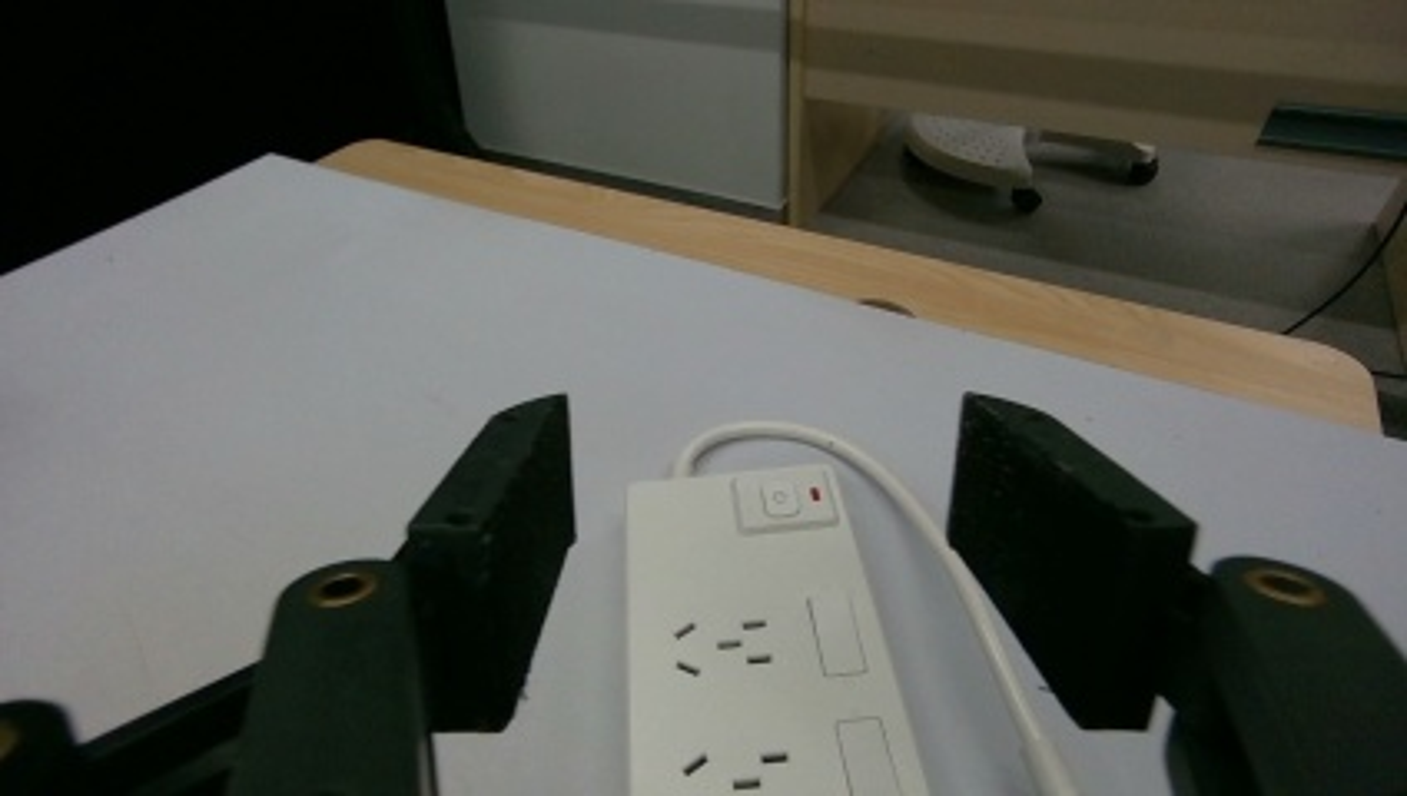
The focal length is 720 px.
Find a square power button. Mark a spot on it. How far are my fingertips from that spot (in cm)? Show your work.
Where the fingertips would meet: pixel (759, 439), depth ≈ 11.2 cm
Square power button: pixel (784, 499), depth ≈ 27.8 cm
Ahead = object depth - fingertip depth = 27.8 - 11.2 = 16.6 cm
Right of the fingertips ≈ 2.3 cm
Down from the fingertips ≈ 3.3 cm
Distance = √(ahead² + right² + down²) = √(16.6² + 2.3² + 3.3²) = 17.1 cm
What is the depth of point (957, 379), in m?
0.362
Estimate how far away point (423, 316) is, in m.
0.432
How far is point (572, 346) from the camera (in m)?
0.403
